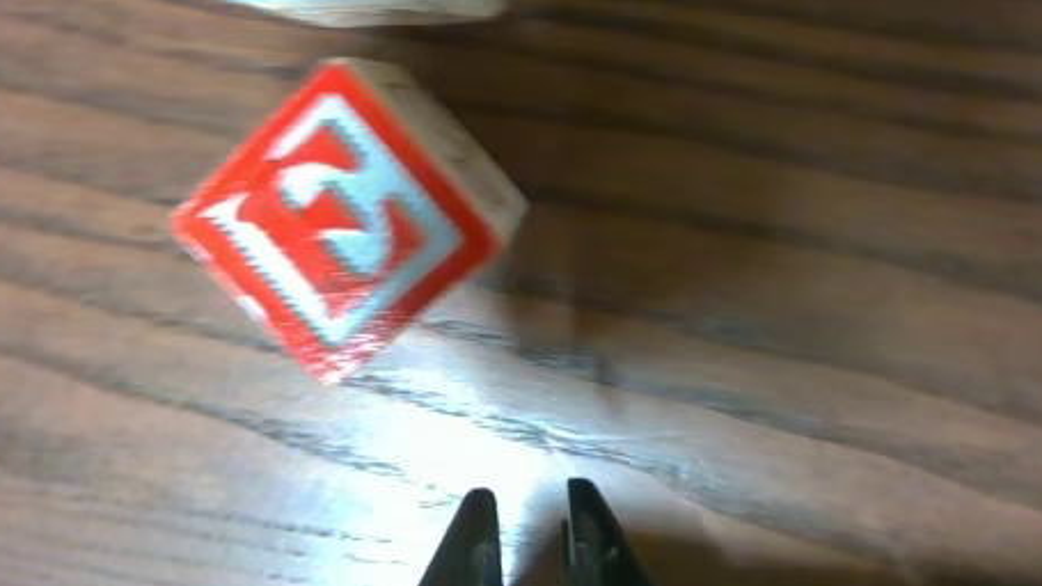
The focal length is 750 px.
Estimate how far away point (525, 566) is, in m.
0.13
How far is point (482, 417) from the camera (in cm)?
12.4
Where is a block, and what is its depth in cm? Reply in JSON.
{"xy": [360, 204], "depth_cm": 8.8}
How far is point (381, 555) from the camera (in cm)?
13.2
